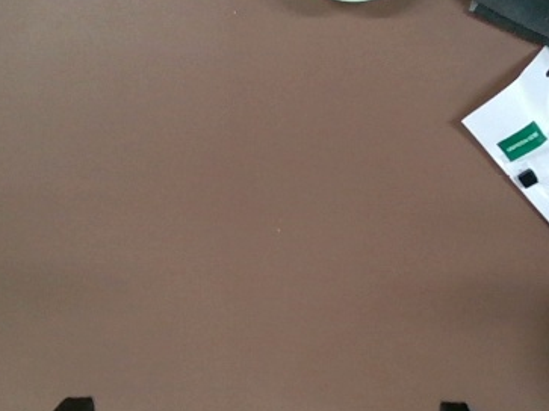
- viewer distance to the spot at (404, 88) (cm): 55
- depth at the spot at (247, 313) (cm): 61
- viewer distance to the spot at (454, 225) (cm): 57
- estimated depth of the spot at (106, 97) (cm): 58
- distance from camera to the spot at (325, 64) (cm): 55
